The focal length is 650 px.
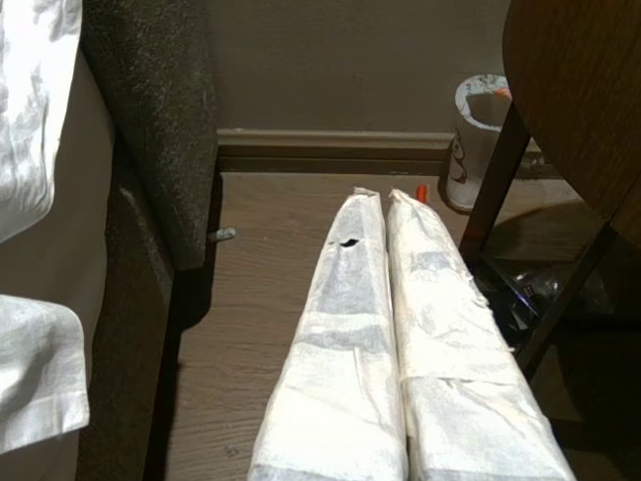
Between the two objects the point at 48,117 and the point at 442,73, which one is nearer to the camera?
the point at 48,117

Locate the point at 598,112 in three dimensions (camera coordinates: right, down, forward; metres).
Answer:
(0.152, -0.070, 0.352)

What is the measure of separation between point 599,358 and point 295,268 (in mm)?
433

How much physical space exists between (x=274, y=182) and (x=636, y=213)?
72.7 cm

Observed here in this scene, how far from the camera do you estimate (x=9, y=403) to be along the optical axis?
0.242 meters

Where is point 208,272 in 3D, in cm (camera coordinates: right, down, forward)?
(-16.3, 4.6, 92.6)

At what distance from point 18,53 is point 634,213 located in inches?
13.36

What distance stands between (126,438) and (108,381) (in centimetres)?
8.7

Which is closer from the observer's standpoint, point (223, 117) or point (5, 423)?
point (5, 423)

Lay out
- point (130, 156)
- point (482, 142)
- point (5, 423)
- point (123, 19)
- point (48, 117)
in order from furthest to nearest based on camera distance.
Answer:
point (482, 142), point (130, 156), point (123, 19), point (48, 117), point (5, 423)

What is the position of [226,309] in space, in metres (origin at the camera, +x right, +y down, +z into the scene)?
(-0.132, 0.095, 0.888)

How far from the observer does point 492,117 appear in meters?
0.867

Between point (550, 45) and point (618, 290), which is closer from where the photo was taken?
point (550, 45)

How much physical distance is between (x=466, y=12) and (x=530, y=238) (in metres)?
0.349

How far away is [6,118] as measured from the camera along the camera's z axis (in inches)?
11.92

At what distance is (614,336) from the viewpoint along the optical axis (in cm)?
88.1

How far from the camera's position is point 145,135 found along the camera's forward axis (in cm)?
56.3

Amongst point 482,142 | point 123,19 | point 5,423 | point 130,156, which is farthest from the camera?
point 482,142

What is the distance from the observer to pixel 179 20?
0.634 metres

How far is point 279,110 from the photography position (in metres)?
0.929

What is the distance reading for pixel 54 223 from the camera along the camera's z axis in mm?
387

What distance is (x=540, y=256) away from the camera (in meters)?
0.930

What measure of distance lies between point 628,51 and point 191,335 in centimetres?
67.9
